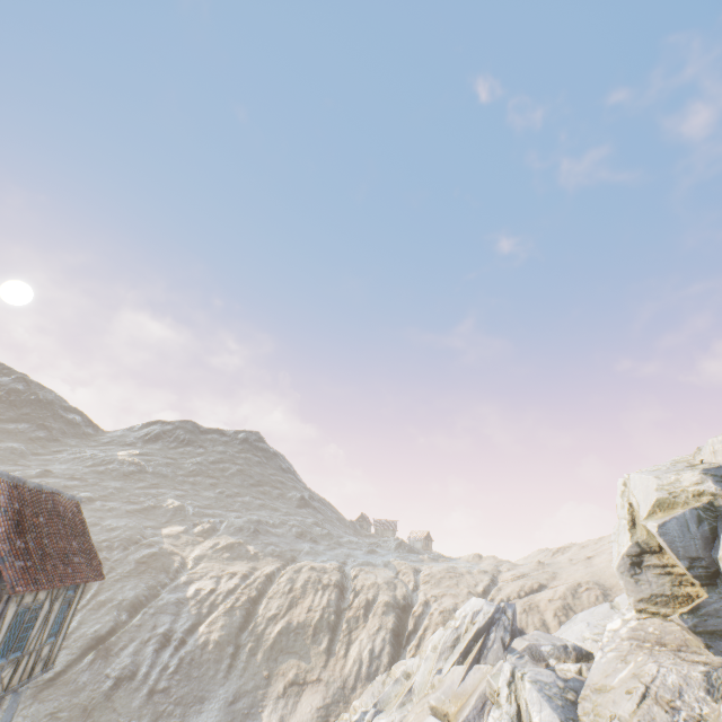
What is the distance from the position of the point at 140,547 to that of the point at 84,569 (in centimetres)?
4097

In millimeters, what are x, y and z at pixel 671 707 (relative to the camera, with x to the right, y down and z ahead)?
(13694, 15285, 15906)

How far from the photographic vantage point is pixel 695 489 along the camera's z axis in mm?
19266

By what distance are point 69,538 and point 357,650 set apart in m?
29.9

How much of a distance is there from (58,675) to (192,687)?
9.79 meters

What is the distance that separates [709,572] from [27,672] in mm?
29240

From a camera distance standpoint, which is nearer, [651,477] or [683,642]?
[683,642]

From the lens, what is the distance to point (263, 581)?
44.6m

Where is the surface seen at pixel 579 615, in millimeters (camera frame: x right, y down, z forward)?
(18802, 21911, 31094)

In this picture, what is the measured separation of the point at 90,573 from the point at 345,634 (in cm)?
2994

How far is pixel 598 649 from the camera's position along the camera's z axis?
21531 millimetres

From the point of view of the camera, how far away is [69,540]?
1441 centimetres

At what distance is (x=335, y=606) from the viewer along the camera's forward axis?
1598 inches

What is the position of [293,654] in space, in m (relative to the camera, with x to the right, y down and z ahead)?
(-6.21, 27.17, 33.38)

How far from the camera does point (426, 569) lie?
5409 cm

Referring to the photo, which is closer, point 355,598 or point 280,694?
point 280,694

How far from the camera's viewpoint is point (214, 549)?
52.3m

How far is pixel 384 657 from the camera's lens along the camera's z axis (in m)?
32.8

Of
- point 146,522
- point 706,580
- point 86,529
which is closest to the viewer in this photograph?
point 86,529

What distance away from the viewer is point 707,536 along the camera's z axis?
1831 cm

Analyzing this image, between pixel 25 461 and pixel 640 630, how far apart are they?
9654cm

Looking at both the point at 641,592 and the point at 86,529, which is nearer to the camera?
the point at 86,529

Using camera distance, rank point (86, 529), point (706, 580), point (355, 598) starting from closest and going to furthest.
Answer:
point (86, 529) < point (706, 580) < point (355, 598)
